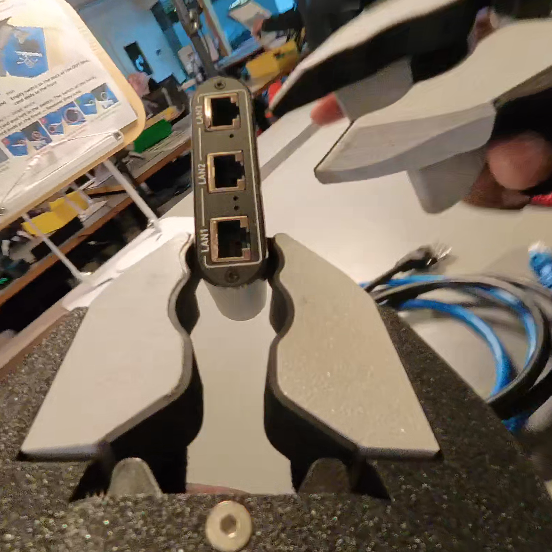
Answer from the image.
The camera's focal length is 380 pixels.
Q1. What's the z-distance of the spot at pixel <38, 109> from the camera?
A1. 47.9 cm.

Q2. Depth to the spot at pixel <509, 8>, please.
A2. 15.9 cm.

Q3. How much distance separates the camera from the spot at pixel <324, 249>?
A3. 37.3 cm.

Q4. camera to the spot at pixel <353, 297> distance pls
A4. 9.9 cm.

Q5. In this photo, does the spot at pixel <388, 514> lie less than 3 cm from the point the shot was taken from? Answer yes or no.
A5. No.

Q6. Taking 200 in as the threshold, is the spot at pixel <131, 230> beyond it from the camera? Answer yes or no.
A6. No.

